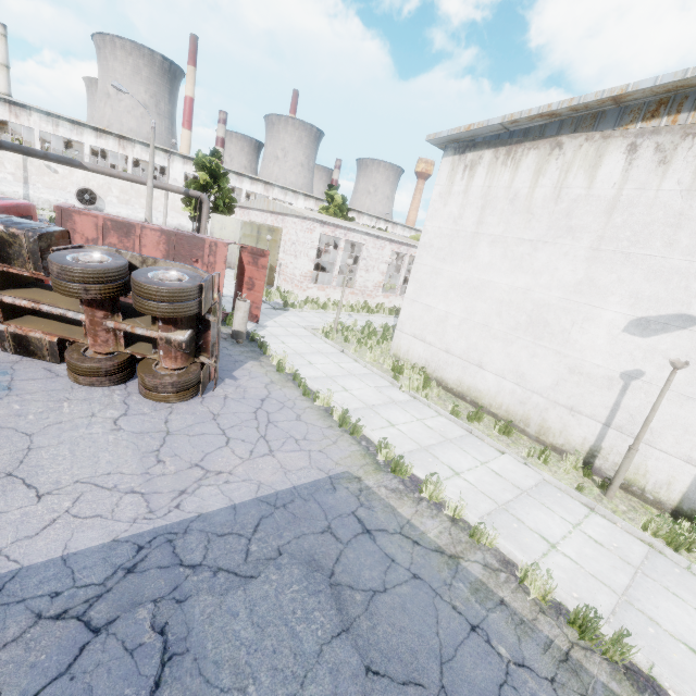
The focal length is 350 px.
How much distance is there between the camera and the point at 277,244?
934 inches

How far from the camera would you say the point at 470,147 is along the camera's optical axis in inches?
445

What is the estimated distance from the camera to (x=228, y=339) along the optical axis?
40.0 feet

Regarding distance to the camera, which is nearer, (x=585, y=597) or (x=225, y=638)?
(x=225, y=638)

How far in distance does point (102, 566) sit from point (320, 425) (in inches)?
183

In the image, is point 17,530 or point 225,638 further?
point 17,530

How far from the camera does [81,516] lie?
4.54 metres

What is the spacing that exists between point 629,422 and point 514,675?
22.0ft

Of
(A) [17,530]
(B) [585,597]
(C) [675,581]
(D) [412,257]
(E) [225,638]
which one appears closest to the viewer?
(E) [225,638]

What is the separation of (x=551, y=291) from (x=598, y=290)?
1.07 m

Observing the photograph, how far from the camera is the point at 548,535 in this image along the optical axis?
6.19 m

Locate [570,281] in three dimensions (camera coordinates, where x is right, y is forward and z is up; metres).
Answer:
(5.82, 9.10, 1.75)

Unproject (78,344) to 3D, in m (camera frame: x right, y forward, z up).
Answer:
(-6.02, 7.78, 0.09)

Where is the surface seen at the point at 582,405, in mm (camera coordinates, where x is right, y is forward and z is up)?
(6008, 8922, -1464)

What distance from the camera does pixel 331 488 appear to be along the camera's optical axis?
6.09 m

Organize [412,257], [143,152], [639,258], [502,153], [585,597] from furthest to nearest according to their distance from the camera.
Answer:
1. [143,152]
2. [412,257]
3. [502,153]
4. [639,258]
5. [585,597]

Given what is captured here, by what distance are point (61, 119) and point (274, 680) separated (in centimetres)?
5197

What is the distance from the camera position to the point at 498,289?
10.6m

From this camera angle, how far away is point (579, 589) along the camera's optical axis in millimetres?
5191

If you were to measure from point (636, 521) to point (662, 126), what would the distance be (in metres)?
8.55

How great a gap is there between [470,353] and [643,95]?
731 cm

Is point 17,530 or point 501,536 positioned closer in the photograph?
point 17,530

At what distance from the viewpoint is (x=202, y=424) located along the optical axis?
7.05 metres
